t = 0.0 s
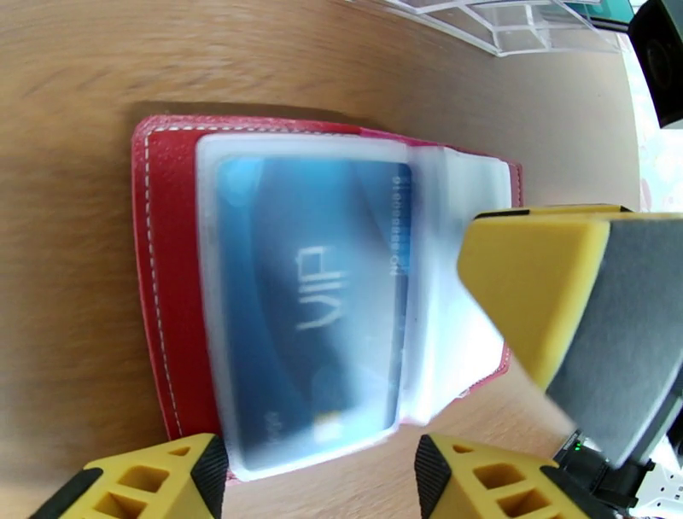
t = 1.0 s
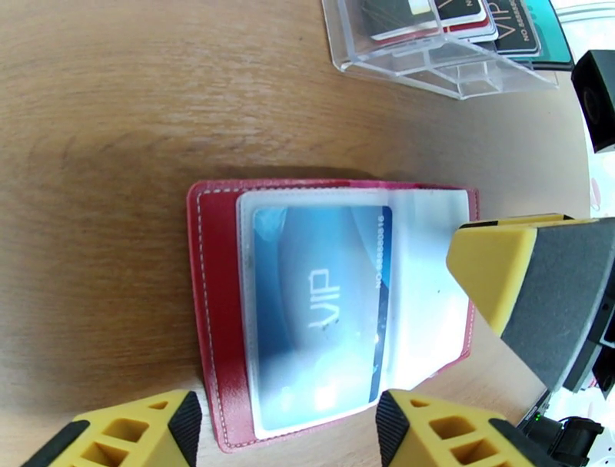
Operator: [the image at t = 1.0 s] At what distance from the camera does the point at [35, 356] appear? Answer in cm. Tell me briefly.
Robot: 7.7 cm from the camera.
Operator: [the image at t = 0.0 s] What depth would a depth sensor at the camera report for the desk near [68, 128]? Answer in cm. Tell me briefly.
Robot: It's 6.1 cm away.
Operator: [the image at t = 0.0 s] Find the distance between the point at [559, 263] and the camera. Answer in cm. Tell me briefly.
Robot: 5.6 cm from the camera.
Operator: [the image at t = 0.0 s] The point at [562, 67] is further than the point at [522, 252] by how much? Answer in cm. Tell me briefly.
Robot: About 10.6 cm.
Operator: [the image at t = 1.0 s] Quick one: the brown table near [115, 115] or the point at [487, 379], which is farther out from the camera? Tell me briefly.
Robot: It would be the point at [487, 379].
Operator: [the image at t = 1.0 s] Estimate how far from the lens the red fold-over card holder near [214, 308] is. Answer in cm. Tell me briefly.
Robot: It's about 9.8 cm away.
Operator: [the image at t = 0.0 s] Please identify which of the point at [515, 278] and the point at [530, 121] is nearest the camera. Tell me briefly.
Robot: The nearer one is the point at [515, 278].
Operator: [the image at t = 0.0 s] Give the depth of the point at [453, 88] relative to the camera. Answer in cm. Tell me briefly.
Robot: Somewhere near 11.8 cm.
